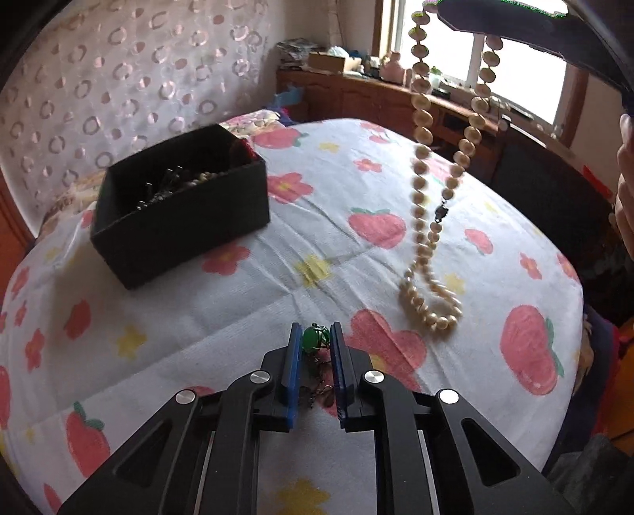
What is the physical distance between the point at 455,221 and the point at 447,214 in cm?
1.0

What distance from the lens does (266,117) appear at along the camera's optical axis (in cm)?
108.1

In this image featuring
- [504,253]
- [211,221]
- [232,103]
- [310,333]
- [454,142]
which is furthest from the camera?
[232,103]

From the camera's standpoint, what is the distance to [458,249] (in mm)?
185

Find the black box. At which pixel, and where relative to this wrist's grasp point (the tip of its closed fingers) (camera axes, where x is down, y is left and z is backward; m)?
(178, 206), offset (-0.073, 0.085, 0.001)

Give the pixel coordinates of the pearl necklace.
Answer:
(430,245)

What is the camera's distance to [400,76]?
1143 mm

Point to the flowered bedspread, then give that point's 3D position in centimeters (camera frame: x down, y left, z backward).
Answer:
[222, 316], at (2.9, 5.7, -13.8)

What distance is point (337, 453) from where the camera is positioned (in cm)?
9.4

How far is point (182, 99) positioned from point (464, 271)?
2.092 metres

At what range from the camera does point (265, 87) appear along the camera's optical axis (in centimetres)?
164.3

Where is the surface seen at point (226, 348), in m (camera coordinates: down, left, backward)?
(0.045, 0.050, -0.126)

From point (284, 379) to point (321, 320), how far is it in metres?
0.067

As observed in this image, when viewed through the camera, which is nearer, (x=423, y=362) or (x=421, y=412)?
(x=421, y=412)

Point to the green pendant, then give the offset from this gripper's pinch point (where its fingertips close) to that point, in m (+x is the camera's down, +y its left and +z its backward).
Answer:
[314, 340], offset (0.002, 0.001, 0.007)

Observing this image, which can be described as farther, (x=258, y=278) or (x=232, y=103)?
(x=232, y=103)

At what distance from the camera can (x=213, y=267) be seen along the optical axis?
6.35 inches

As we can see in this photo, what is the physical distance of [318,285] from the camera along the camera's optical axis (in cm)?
15.6

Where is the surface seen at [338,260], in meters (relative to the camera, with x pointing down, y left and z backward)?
(-0.006, -0.016, -0.170)

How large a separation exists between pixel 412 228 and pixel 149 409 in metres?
0.233

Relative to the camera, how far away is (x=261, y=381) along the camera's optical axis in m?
0.073
